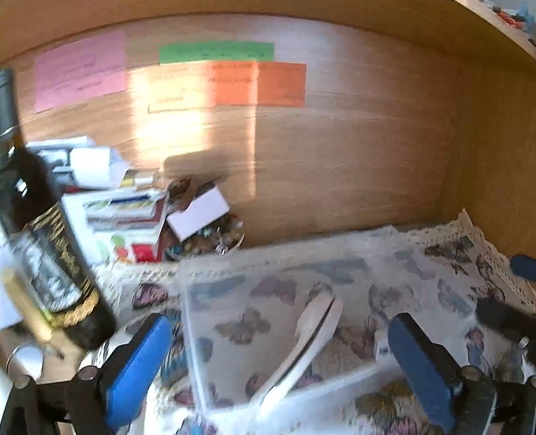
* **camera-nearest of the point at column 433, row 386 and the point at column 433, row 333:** point at column 433, row 386
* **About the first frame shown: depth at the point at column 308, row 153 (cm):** 38.8
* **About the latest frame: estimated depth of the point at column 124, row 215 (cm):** 25.0
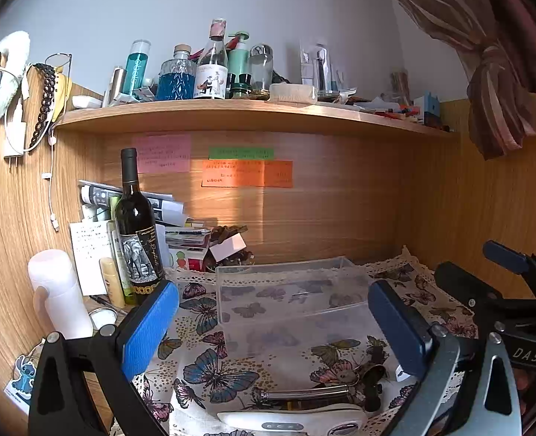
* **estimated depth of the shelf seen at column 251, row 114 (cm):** 30.5
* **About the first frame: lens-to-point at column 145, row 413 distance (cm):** 17.2
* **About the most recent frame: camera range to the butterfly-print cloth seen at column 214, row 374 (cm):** 23.8
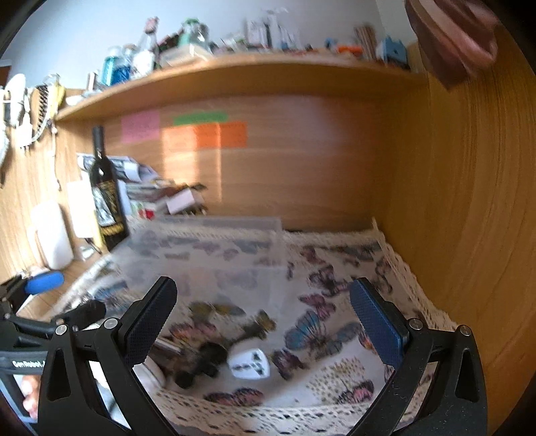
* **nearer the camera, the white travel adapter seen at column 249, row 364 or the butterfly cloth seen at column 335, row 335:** white travel adapter
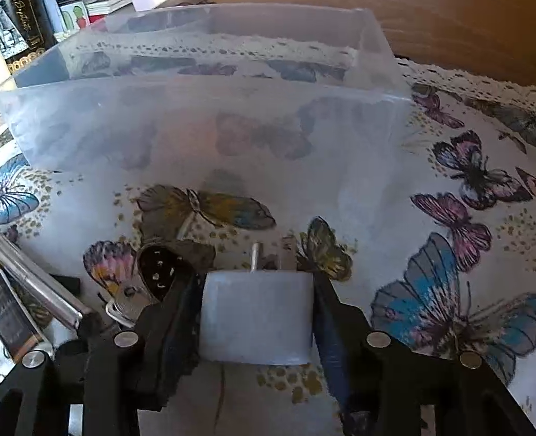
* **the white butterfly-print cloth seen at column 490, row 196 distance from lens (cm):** 17.2
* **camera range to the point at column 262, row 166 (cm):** 15.7
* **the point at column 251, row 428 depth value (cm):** 10.0
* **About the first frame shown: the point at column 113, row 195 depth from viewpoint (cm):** 25.5
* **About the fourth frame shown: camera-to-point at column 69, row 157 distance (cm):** 18.1
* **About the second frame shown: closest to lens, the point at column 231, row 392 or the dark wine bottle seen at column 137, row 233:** point at column 231, row 392
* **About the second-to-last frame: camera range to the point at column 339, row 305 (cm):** 27.0
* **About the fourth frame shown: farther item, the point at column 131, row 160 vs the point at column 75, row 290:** point at column 131, row 160
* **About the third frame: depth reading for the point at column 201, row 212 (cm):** 48.2
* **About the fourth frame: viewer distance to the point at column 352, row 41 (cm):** 23.3
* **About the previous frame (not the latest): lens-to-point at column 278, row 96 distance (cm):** 40.8
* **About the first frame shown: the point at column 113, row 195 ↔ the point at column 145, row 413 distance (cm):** 21.7
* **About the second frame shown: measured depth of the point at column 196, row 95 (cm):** 29.0
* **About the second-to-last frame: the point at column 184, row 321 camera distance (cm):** 23.8
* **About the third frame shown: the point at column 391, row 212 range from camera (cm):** 35.5
